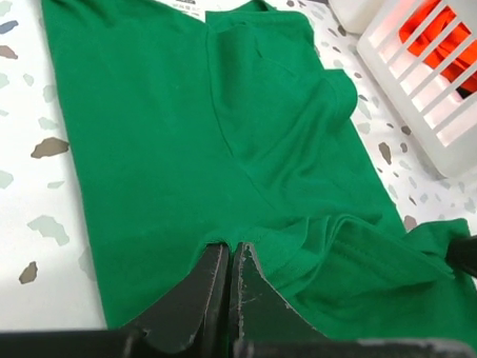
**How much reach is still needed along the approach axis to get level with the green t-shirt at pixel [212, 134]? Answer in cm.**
Around 11.8 cm.

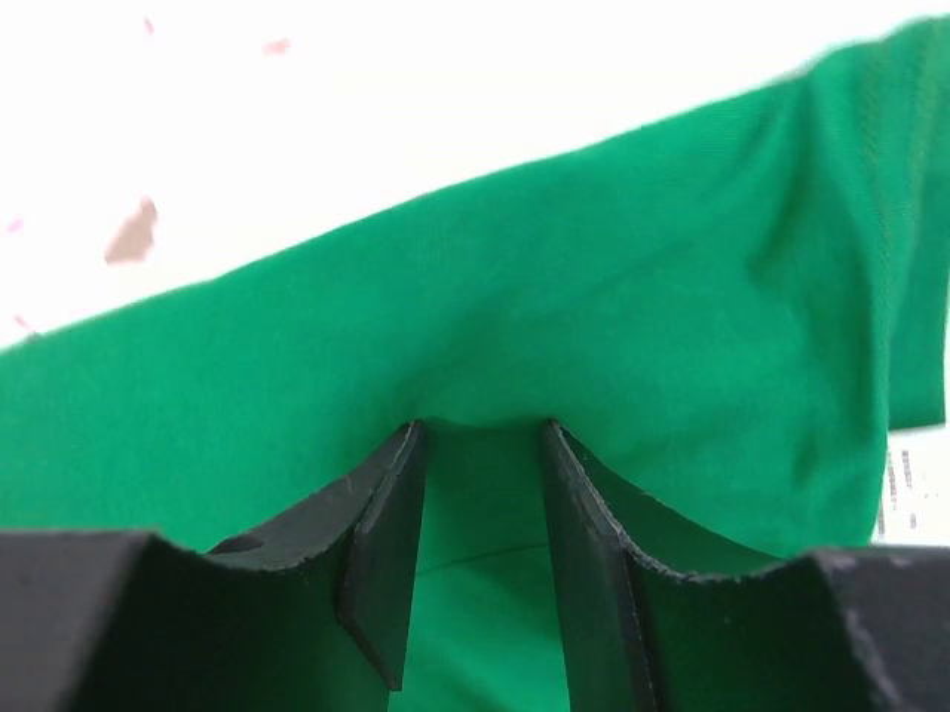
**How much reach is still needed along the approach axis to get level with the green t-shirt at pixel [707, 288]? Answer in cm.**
Around 1.9 cm.

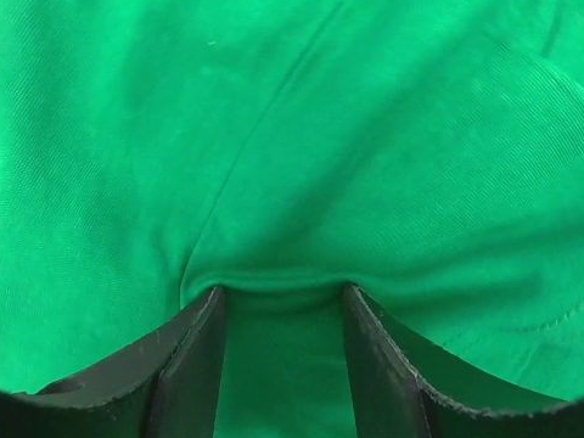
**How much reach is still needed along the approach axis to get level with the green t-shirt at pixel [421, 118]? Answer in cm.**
Around 2.8 cm.

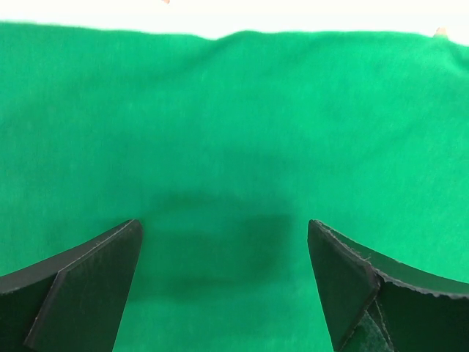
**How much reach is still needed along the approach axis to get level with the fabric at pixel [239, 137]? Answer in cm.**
Around 4.3 cm.

